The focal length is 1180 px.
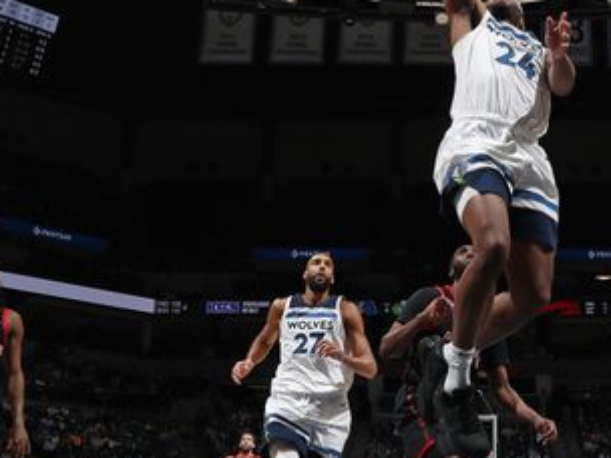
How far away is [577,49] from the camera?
26153 mm

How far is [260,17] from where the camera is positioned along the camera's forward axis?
27155mm

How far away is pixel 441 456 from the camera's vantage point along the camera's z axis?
6170 millimetres

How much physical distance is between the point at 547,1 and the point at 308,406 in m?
14.6

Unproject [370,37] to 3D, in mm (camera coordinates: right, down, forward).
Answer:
(1538, -4530, 27482)

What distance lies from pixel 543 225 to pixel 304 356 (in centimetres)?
342

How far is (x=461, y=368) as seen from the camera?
5219 mm

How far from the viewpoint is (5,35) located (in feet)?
93.7

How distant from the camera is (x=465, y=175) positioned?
487cm

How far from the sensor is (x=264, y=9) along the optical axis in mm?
21004

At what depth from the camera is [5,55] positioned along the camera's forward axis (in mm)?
28608

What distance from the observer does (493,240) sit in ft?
15.2

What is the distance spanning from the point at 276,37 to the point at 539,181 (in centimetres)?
2223

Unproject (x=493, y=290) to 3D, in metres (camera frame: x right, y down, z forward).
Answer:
(0.78, 0.25, 4.85)

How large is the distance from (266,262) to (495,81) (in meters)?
32.6

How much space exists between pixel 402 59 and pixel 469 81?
876 inches

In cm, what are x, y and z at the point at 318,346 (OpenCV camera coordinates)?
(10, 78, 799)
